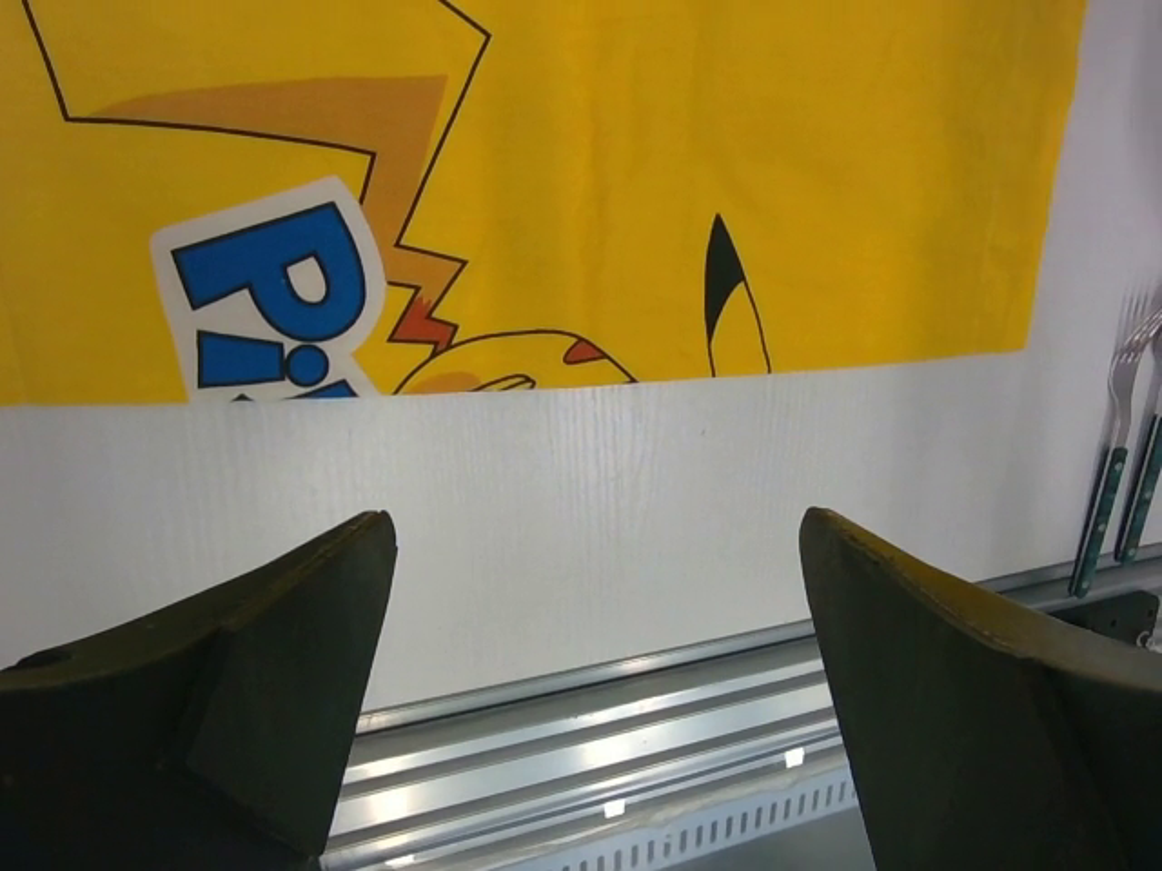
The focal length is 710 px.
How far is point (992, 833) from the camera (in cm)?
7.8
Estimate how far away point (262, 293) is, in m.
0.281
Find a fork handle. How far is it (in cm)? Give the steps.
Location: (1102, 494)
Endpoints: (1077, 595), (1115, 449)
Apparent size = √((1115 − 1077)² + (595 − 449)²) = 151 px
Actual size ≈ 11.0 cm
Depth = focal length × actual size / apparent size = 710 × 11.0 / 151 = 51.7 cm
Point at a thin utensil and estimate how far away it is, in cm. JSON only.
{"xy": [1119, 409], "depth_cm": 47.7}
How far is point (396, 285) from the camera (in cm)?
29.7
